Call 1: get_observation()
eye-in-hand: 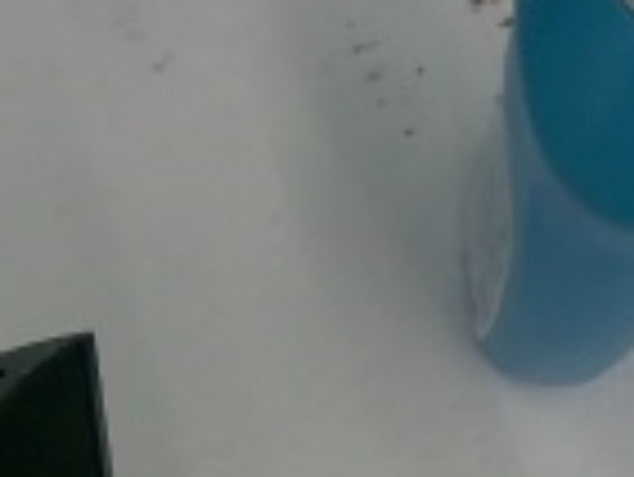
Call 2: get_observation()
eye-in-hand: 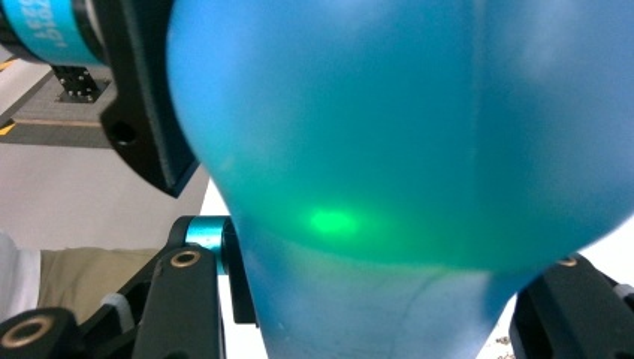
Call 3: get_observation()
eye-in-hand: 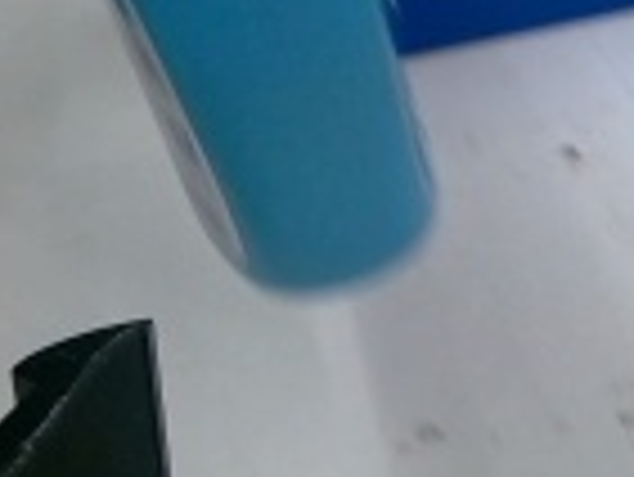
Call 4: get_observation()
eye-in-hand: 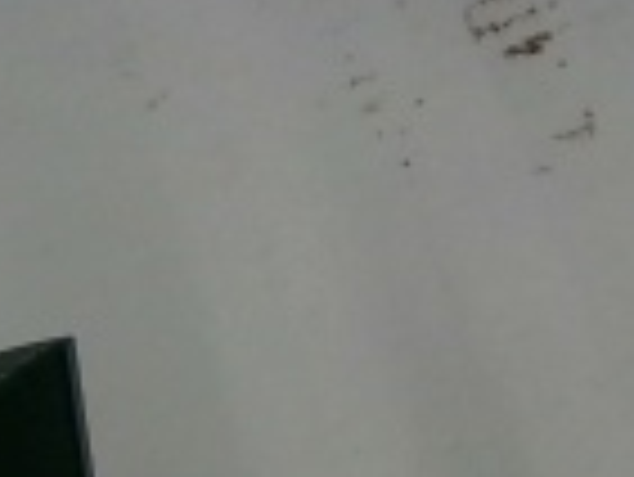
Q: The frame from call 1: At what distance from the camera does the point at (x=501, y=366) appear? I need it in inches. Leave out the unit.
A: 11.1
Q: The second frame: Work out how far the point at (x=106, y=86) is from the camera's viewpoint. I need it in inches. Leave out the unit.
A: 57.3
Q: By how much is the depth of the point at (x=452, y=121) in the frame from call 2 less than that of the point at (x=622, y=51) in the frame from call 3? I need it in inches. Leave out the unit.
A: 15.6
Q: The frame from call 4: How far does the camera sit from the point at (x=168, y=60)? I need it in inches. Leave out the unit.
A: 12.7
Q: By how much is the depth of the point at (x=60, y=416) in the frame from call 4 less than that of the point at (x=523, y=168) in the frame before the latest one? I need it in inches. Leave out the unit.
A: 11.7
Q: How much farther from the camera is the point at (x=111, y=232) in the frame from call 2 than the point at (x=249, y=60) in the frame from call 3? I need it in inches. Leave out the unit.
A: 33.7
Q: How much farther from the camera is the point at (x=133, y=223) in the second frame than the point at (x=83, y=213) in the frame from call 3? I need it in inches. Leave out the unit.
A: 24.5
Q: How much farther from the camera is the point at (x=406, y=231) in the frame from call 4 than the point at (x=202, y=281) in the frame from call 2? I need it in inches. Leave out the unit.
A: 8.8
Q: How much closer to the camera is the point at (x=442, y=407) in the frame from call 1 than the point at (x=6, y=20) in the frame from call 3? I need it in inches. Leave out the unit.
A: 9.0
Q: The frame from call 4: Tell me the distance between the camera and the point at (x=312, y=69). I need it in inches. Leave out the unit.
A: 12.4
